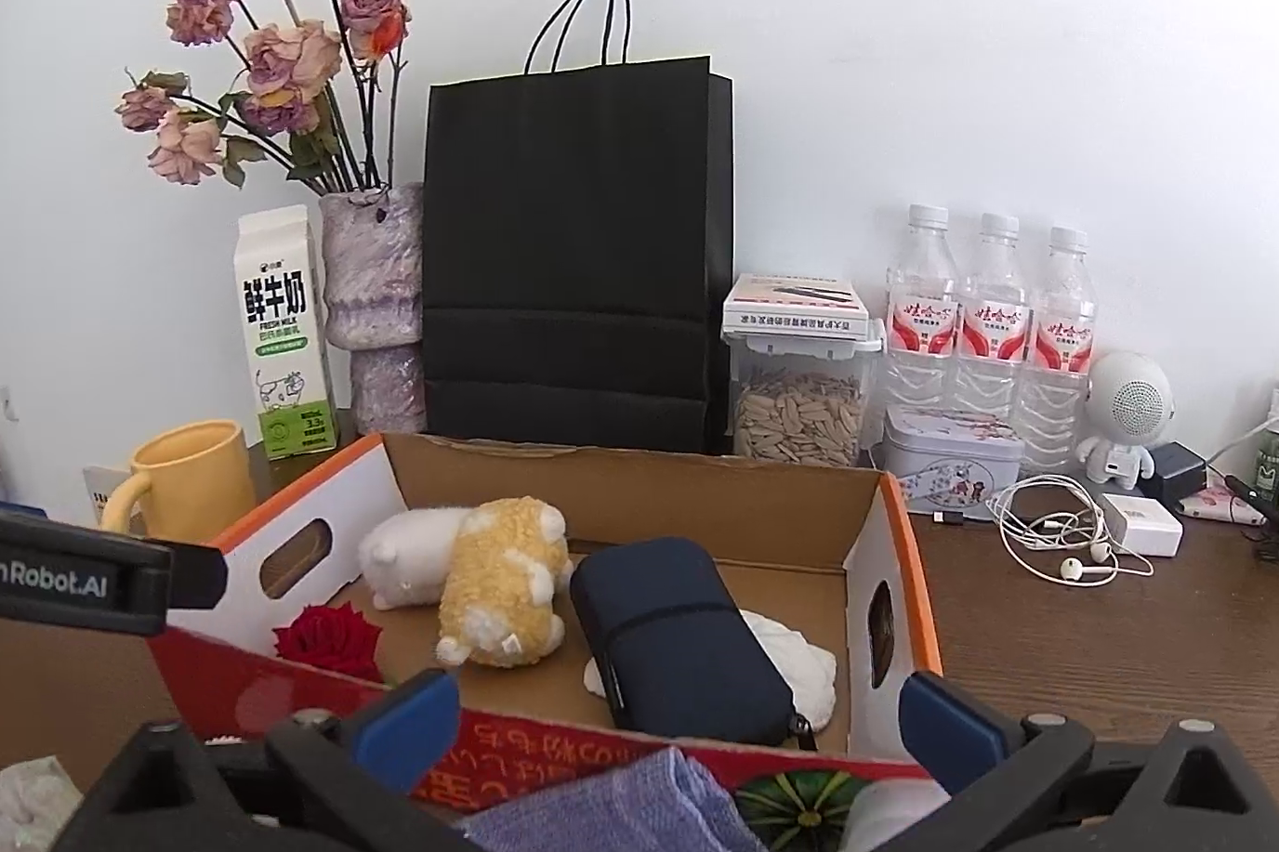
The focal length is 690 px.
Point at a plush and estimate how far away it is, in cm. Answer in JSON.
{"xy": [507, 573], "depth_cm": 31.1}
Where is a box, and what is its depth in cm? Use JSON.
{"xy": [274, 251], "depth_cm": 50.5}
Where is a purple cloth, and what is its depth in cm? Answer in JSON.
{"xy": [662, 808], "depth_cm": 18.4}
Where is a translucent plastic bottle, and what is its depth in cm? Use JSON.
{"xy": [1054, 376], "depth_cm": 51.0}
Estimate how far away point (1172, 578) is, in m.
0.41
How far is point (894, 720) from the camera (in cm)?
23.9
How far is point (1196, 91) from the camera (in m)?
0.41
